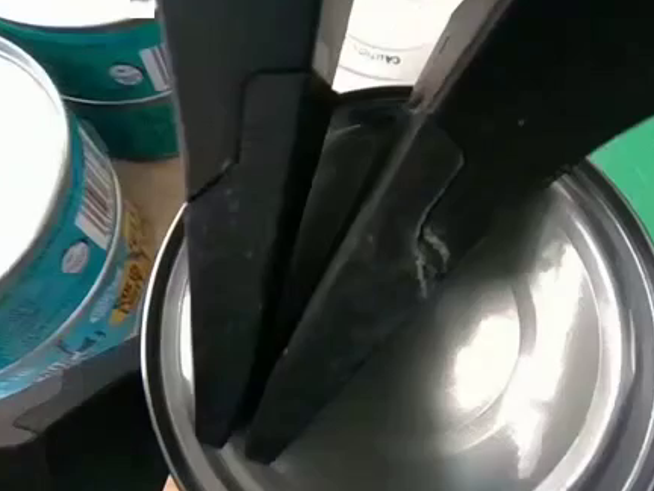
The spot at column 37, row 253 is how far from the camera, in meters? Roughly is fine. Around 0.10 meters.
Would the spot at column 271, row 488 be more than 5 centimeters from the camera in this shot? Yes
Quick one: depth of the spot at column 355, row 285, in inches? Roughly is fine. The spot at column 355, row 285 sits about 2 inches away.
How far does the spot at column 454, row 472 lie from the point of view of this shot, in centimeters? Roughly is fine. It's roughly 8 centimeters from the lens.
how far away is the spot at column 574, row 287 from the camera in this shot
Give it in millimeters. It's roughly 80 millimeters from the lens.
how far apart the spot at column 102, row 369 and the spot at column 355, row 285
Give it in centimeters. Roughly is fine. Around 5 centimeters.
